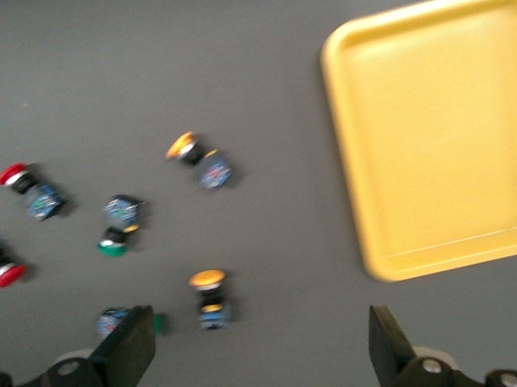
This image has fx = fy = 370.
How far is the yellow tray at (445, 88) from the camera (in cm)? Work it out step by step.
Physical size ≈ 33.6 cm
Edges: (430, 1), (486, 260)
Apparent size = √((486 - 430)² + (260 - 1)²) = 265 px
Distance from the camera = focal length × physical size / apparent size = 370 × 33.6 / 265 = 46.9 cm
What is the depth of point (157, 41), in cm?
47.0
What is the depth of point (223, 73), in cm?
47.5
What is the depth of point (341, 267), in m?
0.52
